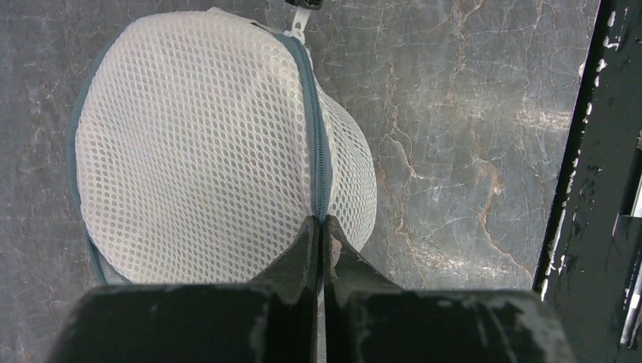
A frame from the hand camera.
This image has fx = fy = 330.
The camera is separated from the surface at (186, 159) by 6.3 inches.
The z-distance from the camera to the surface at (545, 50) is 9.7 inches.
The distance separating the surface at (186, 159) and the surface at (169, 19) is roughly 2.6 inches.
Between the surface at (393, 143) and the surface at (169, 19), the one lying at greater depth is the surface at (393, 143).
